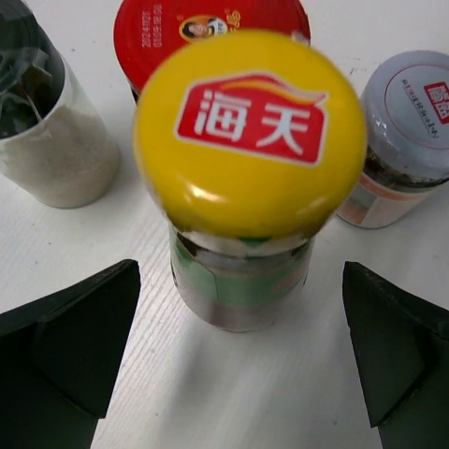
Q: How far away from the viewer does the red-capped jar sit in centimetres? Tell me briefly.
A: Somewhere near 11.9cm.
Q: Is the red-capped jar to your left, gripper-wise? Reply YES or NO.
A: YES
